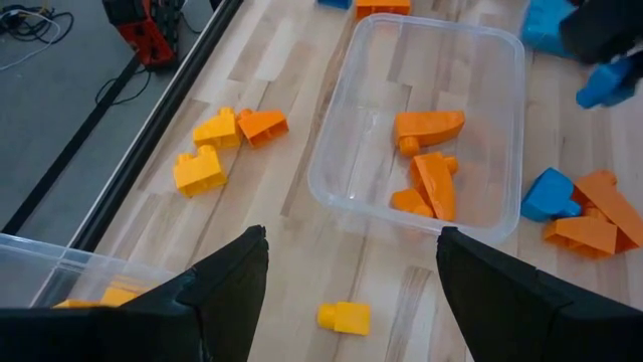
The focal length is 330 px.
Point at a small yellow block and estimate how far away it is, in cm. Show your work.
Position in the image: (345, 317)
Endpoints: (317, 314), (368, 320)
Span in pixels = sqrt((368 - 317)^2 + (320 - 314)^2) = 51 px
Actual span: about 5.7 cm
Depth = focal length * actual span / span in pixels = 330 * 5.7 / 51 = 36.9 cm
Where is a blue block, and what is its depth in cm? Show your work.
Position in the image: (548, 202)
Endpoints: (544, 172), (552, 217)
Span in pixels = sqrt((552 - 544)^2 + (217 - 172)^2) = 46 px
Actual span: about 5.9 cm
Depth = focal length * actual span / span in pixels = 330 * 5.9 / 46 = 42.3 cm
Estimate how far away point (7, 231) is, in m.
1.39
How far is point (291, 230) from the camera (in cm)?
43.5
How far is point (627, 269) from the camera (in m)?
0.39
